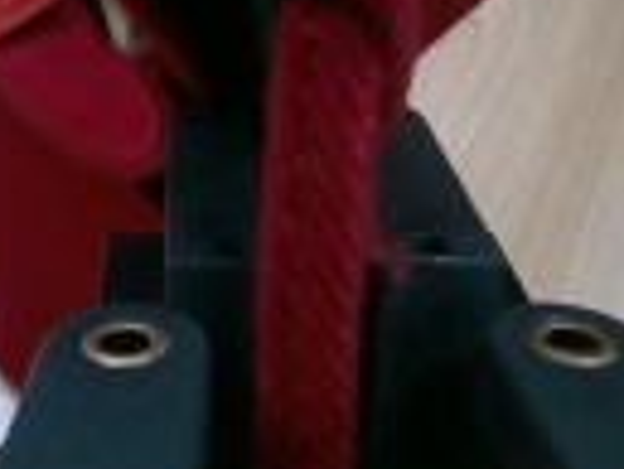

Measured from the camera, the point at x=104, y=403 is 6.9 centimetres away.
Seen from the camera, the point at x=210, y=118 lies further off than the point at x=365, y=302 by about 2.0 centimetres.
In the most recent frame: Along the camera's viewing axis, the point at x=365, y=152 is 7.7 centimetres out.
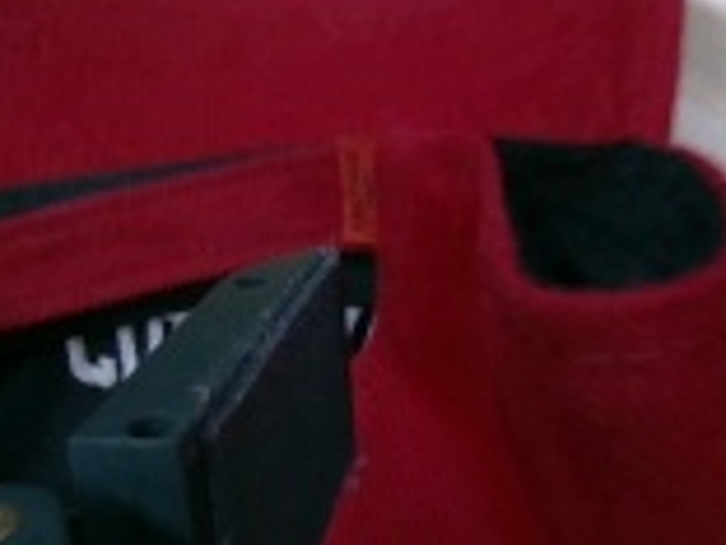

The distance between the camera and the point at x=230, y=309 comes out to 9.2 centimetres.
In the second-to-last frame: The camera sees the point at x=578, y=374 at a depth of 7.5 centimetres.
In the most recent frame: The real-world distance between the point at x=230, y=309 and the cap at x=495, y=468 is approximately 8.9 centimetres.
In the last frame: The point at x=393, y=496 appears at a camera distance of 17.5 centimetres.
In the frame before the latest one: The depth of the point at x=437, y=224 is 8.9 centimetres.
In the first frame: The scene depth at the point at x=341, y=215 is 7.8 centimetres.
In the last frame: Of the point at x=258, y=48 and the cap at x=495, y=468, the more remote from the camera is the point at x=258, y=48.
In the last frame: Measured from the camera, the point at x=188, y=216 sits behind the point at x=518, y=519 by 3.3 centimetres.
